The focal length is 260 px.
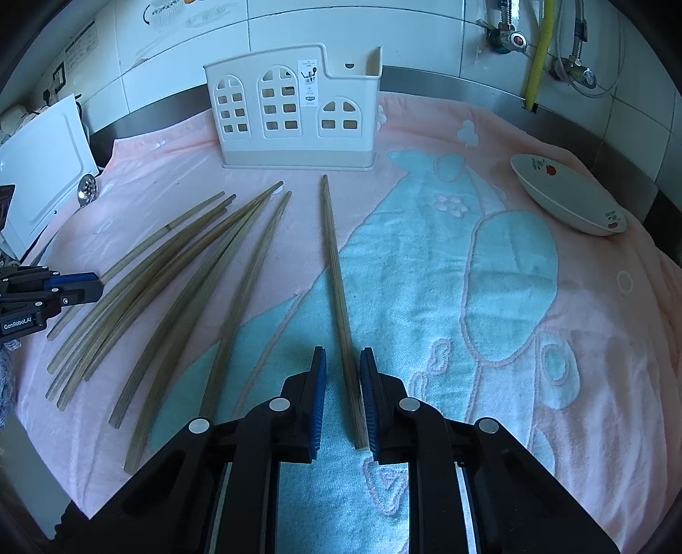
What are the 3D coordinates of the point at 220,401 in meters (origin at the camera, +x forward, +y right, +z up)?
(0.115, -0.061, -0.057)

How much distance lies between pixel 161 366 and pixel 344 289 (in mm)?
120

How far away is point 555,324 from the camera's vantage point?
134 mm

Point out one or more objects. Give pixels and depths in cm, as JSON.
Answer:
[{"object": "pink-and-blue towel", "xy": [490, 298], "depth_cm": 15.0}]

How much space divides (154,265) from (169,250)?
0.059 feet

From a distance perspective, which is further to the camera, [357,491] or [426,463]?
[357,491]

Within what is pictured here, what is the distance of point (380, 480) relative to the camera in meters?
0.091

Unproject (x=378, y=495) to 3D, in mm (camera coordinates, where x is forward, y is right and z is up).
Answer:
(86, 17, -88)

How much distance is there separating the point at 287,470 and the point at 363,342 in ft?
0.248

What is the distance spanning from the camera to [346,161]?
0.258m

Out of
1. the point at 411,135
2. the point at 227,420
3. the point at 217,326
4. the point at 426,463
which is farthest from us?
the point at 411,135

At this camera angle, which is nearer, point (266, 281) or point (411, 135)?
point (266, 281)

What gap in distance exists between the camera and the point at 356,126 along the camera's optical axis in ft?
0.744

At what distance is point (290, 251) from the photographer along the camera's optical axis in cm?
18.1

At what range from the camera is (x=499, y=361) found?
12.4 centimetres

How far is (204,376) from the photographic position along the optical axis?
0.123 metres

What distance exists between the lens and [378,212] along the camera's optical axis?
21.1 cm

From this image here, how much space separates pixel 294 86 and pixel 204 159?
0.196 metres
